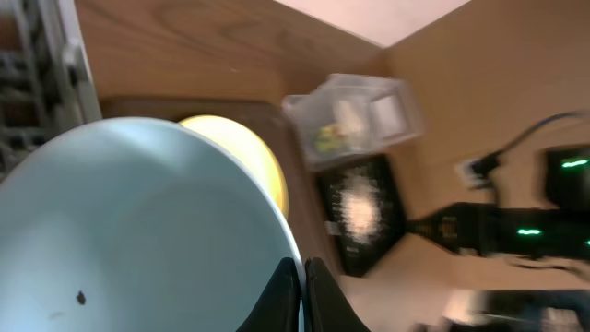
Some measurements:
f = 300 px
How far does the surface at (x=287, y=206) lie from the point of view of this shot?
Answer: About 461 mm from the camera.
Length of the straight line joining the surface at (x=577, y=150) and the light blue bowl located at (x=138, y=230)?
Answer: 405 mm or so.
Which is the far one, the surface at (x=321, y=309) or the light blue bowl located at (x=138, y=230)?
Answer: The light blue bowl located at (x=138, y=230) is deeper.
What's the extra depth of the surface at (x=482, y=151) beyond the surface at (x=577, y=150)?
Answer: I'd say 552 mm.
